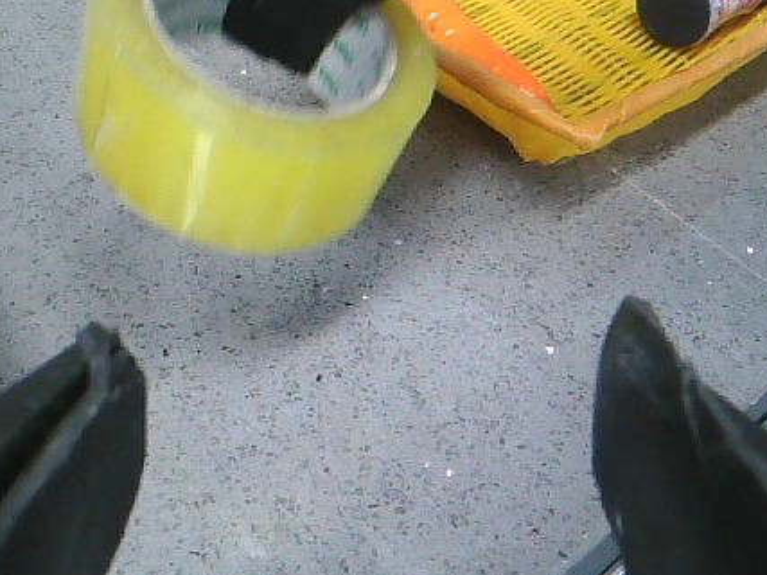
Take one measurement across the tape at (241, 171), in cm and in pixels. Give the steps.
True size: about 10.4 cm
Edges: (86, 6), (389, 173)
Size in pixels = sqrt((389 - 86)^2 + (173 - 6)^2) = 346 px
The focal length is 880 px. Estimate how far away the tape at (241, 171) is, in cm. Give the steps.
Depth = focal length * true size / size in pixels = 880 * 10.4 / 346 = 26.5 cm
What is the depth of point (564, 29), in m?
0.517
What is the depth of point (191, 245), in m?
0.391
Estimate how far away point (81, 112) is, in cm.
27.2
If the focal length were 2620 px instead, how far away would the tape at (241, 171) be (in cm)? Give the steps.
Depth = focal length * true size / size in pixels = 2620 * 10.4 / 346 = 78.8 cm
